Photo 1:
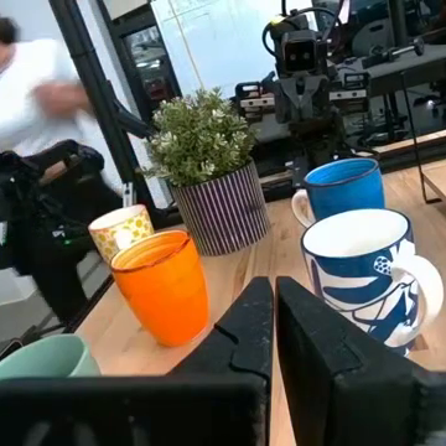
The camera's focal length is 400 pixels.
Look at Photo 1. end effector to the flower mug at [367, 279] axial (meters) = 0.15
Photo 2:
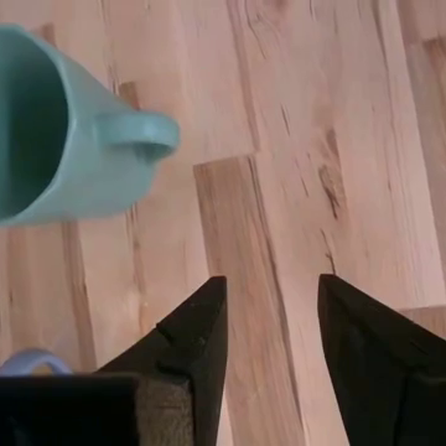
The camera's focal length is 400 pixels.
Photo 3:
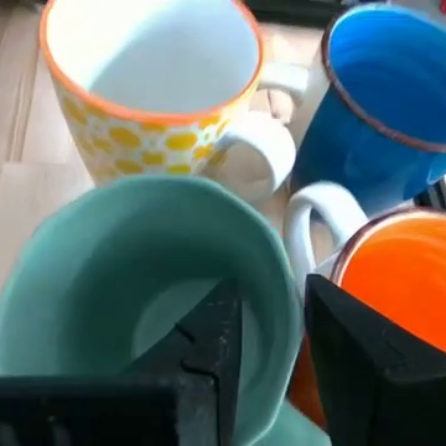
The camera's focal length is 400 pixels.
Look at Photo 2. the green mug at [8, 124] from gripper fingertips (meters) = 0.19
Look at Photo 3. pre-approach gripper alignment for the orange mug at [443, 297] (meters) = 0.07 right / 0.03 down
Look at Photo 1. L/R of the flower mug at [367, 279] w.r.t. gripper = right
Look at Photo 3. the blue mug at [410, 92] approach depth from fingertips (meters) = 0.14
